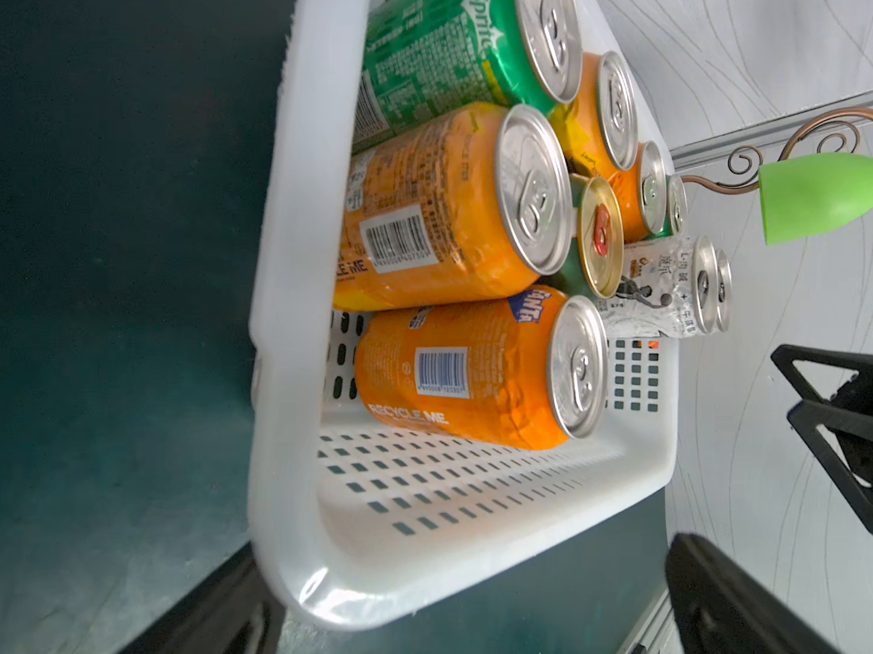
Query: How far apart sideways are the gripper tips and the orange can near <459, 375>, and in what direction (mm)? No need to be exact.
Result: Left 8 mm
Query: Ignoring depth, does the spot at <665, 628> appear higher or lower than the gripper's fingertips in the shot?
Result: Lower
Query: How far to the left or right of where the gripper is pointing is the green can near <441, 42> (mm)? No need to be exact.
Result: Left 14 mm
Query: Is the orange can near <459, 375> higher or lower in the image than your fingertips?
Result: Higher
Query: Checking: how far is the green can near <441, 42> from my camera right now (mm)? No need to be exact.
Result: 141 mm
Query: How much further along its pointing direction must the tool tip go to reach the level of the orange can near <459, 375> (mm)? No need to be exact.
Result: 70 mm
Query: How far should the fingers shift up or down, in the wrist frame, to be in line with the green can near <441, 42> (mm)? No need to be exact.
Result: Up 110 mm
